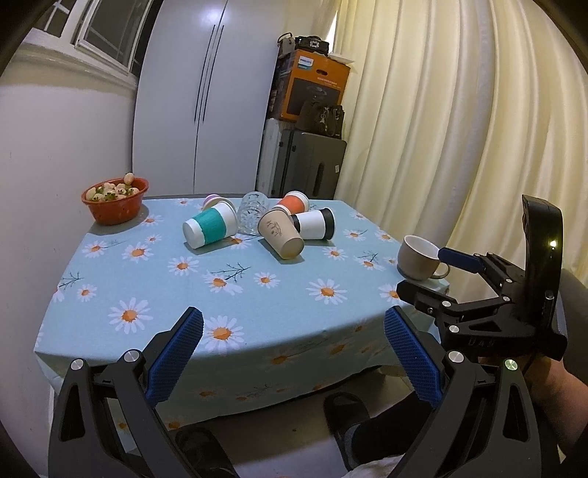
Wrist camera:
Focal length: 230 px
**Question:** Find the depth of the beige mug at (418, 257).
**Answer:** 41 centimeters

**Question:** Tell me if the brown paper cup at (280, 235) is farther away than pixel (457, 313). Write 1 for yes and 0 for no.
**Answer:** 1

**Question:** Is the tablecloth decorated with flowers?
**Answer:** Yes, the tablecloth is decorated with flowers.

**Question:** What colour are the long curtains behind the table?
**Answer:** The curtains are cream.

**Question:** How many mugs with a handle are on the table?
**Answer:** There is one mug with a handle on the table.

